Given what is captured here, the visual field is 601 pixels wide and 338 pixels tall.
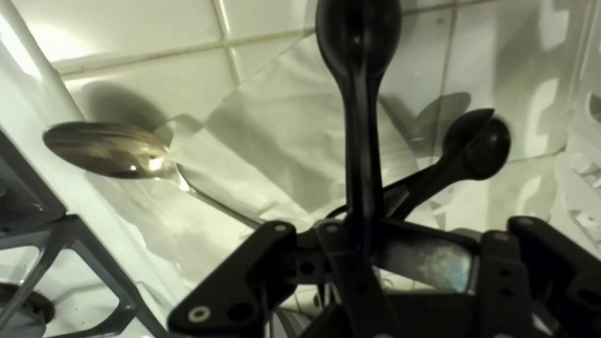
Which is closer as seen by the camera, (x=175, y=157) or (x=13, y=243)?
(x=175, y=157)

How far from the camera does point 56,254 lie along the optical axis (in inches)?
8.90

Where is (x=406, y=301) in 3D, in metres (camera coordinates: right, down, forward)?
(0.028, 0.035, 0.092)

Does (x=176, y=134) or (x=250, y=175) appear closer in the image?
(x=176, y=134)

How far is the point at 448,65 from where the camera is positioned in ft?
0.615

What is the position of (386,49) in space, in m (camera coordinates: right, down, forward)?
(0.030, -0.044, 0.124)

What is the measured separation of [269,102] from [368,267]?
0.115 metres

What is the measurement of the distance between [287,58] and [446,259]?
120mm

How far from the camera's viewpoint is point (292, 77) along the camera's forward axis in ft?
0.586

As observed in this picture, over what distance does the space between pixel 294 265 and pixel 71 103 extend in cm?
14.7

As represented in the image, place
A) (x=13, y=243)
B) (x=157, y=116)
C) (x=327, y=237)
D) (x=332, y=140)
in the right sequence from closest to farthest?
(x=327, y=237) → (x=157, y=116) → (x=332, y=140) → (x=13, y=243)

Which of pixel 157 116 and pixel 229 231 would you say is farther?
pixel 229 231

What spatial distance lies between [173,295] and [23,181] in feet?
0.495

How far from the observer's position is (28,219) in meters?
0.213

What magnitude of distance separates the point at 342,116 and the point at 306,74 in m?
0.033

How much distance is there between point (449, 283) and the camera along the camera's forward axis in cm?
9.0

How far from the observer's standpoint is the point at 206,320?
84 mm

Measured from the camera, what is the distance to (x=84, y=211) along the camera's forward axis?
0.225m

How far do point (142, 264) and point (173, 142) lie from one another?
0.127 metres

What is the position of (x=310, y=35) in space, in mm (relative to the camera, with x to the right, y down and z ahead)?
(4, -66, 167)

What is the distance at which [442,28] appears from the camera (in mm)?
174

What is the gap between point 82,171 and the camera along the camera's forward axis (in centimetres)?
20.2

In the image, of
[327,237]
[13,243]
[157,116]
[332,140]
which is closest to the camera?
[327,237]
